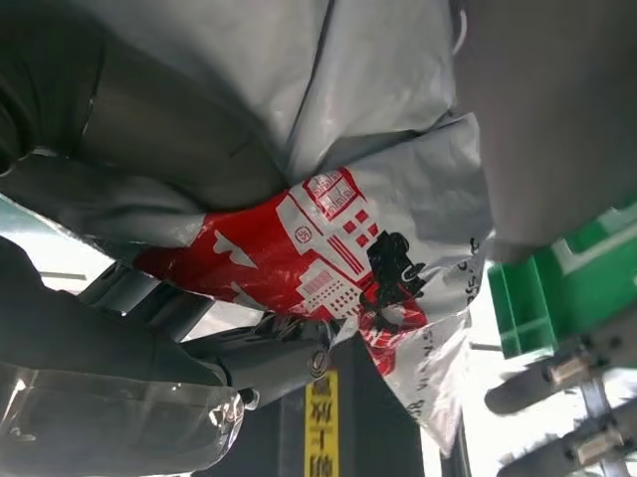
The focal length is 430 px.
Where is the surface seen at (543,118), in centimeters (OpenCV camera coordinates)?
(12.1, -6.5, 23.7)

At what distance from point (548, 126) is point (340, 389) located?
7.58 inches

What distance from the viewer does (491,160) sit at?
0.881ft

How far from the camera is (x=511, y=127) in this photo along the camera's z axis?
0.795 ft

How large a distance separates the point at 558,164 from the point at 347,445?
0.703 ft

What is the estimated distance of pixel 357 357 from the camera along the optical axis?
10.81 inches

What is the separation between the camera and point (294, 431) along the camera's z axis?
246 millimetres

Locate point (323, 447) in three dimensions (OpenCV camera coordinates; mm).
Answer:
(3, 121, 245)

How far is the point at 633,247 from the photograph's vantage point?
12.50 inches

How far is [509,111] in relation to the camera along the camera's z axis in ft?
0.762

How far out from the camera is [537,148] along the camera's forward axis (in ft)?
0.851

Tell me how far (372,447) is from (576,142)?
214 mm

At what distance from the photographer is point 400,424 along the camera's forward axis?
261 millimetres

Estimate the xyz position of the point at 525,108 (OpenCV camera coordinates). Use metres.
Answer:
(0.108, -0.068, 0.231)

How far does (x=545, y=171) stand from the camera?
0.279 metres
